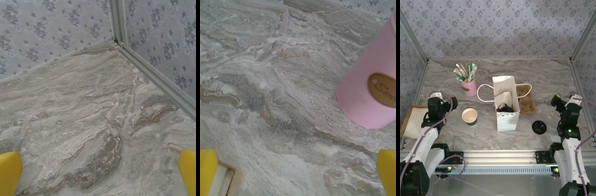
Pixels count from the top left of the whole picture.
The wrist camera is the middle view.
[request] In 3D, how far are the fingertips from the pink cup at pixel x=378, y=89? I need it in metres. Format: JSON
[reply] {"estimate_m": 0.14}
